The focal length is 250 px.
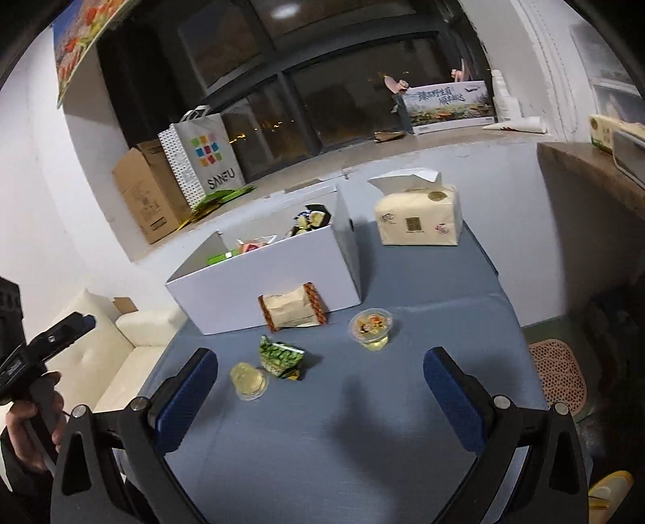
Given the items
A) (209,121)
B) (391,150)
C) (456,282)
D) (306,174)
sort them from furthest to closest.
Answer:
(209,121) → (306,174) → (391,150) → (456,282)

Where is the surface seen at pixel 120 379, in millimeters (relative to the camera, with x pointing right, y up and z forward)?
(-956, -491, 845)

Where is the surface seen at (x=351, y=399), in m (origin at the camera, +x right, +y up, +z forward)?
(0.033, -0.117, 0.221)

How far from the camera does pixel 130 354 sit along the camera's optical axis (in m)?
1.010

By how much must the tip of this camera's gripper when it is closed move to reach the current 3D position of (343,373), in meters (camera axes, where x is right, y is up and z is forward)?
(0.026, -0.064, 0.120)

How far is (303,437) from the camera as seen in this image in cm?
20.1

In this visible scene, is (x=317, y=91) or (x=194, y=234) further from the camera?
(x=317, y=91)

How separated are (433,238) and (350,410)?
28.1cm

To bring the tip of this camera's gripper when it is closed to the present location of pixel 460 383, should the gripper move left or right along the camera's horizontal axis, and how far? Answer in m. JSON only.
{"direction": "right", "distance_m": 0.050}

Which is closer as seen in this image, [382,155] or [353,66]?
[382,155]

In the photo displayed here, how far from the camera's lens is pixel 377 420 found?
192 mm

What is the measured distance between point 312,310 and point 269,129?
0.977m

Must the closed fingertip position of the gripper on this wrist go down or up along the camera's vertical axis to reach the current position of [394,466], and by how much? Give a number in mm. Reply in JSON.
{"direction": "down", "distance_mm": 114}

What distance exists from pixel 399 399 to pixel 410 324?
94mm

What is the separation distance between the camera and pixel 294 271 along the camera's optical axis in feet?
1.000

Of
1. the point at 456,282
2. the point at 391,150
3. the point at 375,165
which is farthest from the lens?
the point at 391,150

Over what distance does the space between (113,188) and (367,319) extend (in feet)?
3.657

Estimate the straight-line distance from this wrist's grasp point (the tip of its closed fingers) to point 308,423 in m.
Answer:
0.134

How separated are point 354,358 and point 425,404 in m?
0.096

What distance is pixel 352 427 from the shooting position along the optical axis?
19.5cm

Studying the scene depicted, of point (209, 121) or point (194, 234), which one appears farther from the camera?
point (209, 121)

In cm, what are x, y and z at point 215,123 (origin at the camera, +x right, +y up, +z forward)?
(-46.3, 70.3, 89.4)

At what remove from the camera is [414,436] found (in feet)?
0.544

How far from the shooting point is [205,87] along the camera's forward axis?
1.012 metres

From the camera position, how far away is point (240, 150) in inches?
40.80

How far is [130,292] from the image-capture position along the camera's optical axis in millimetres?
955

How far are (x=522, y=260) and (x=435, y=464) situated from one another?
600mm
